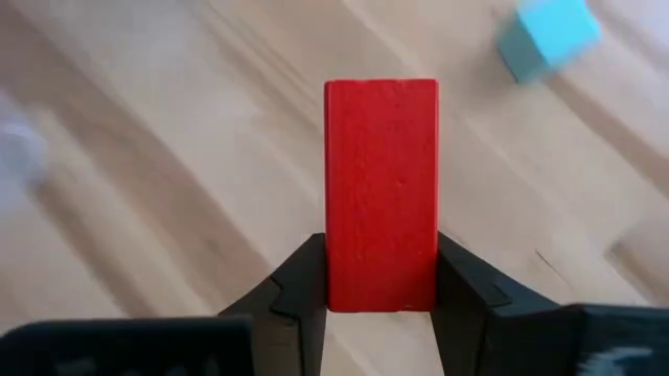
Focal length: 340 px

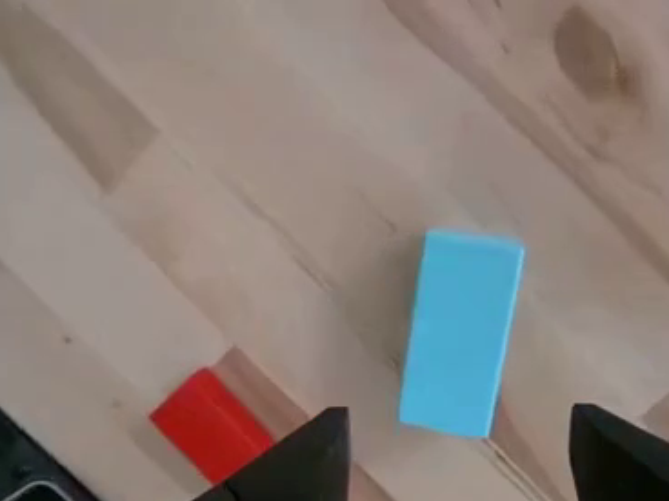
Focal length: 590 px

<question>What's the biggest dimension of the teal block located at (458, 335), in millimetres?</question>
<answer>63</answer>
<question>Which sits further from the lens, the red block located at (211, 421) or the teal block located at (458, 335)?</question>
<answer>red block</answer>
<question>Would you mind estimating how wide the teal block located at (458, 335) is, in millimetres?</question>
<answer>30</answer>
